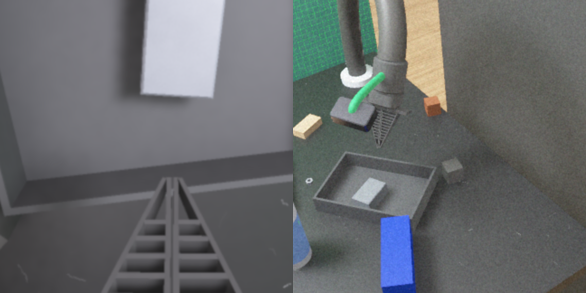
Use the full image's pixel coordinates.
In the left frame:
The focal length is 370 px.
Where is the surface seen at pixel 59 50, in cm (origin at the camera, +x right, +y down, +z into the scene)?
(-5.1, -5.7, 22.0)

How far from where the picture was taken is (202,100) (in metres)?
0.23

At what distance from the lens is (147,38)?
19.1cm

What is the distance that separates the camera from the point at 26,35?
0.22 m

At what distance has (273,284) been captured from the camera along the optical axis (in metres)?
0.30

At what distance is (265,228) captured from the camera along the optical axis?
27.6 centimetres

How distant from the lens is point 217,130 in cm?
24.1

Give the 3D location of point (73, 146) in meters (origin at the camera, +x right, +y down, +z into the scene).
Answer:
(-0.047, 0.000, 0.243)

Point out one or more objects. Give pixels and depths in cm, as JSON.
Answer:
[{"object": "block", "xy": [182, 34], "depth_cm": 19.0}, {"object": "tray", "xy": [84, 59], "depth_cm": 22.2}]

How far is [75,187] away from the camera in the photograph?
234 mm

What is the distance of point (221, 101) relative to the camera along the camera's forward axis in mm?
234
